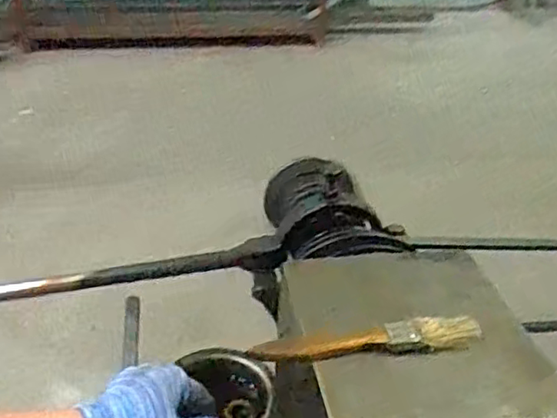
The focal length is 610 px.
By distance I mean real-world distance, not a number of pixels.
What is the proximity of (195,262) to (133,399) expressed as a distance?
16.8 centimetres

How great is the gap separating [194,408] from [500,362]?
26.2 centimetres

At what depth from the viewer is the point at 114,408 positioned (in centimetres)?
48.9

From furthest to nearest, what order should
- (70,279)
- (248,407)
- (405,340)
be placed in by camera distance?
(248,407) → (70,279) → (405,340)

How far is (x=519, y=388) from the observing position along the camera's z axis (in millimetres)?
519

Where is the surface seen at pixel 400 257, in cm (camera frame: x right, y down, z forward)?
(10.0, 3.9, 50.8)

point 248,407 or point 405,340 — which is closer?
point 405,340

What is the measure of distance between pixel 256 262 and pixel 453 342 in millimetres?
267

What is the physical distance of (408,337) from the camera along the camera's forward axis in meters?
0.41

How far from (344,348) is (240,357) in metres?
0.36

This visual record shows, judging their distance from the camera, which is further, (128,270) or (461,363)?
(128,270)

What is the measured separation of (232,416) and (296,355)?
13.39 inches

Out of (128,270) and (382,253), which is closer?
(382,253)

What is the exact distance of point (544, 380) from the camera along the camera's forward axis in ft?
1.68

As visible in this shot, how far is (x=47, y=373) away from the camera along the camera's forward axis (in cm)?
70.3

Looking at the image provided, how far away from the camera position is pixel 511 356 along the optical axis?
521 millimetres

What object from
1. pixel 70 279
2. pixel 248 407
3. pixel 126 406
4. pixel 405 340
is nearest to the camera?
pixel 405 340

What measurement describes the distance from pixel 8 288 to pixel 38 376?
5.68 inches

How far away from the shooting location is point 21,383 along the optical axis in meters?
0.70

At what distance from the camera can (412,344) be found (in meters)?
0.41

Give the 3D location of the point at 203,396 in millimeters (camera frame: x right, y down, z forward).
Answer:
(-67, 168, 547)

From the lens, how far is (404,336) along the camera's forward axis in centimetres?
40.9

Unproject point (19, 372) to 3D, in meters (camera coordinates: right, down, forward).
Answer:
(-0.296, 0.187, 0.690)
